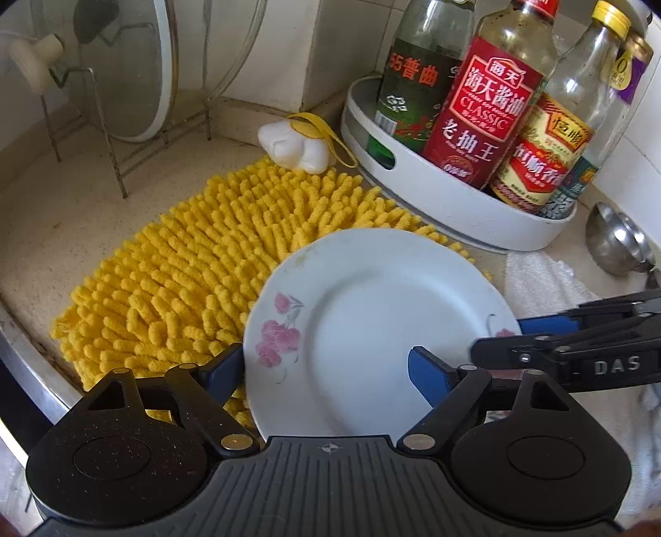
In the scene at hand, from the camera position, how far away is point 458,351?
15.8cm

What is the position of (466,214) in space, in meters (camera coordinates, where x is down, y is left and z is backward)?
(-0.050, -0.108, -0.224)

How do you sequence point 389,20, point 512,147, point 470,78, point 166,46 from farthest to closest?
point 389,20, point 512,147, point 470,78, point 166,46

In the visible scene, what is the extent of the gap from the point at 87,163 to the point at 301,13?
0.812ft

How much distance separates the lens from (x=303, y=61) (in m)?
0.222

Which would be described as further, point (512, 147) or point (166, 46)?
point (512, 147)

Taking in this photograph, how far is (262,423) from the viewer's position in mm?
115

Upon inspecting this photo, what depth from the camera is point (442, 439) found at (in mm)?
60

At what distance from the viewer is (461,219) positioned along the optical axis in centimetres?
23.0

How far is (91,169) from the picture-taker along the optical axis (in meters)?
0.221

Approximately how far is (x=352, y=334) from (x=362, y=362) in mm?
15

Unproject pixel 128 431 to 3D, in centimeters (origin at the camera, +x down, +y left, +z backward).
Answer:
(3.7, 4.8, -5.6)

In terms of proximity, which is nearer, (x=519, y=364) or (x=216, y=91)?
(x=519, y=364)

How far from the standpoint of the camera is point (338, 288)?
16.2cm

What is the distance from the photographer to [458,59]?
0.176 metres

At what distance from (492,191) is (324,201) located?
5.72 inches

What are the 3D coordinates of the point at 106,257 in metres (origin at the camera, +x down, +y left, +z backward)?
(-0.014, 0.159, -0.178)

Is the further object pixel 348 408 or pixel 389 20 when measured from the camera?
pixel 389 20

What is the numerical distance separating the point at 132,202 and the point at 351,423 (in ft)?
0.749

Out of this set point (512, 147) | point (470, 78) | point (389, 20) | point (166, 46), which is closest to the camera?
point (166, 46)

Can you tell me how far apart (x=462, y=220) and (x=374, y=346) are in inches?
5.48

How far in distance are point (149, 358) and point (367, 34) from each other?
37.8cm

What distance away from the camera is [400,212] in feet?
0.742
